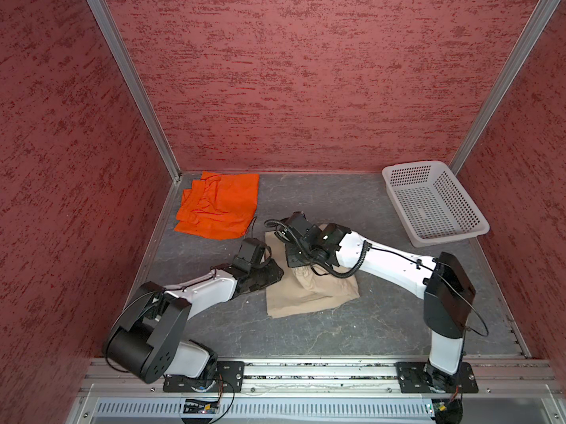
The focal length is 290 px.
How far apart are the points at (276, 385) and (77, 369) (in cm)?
50.6
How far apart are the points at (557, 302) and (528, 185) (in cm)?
32.8
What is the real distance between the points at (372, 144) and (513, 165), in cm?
46.8
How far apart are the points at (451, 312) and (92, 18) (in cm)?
109.8
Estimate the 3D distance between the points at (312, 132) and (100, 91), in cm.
67.9
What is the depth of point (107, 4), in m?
0.785
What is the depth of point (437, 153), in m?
1.191
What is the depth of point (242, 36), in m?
0.839
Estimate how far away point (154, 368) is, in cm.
43.3
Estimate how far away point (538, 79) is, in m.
0.831
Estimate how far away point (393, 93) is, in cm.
97.8
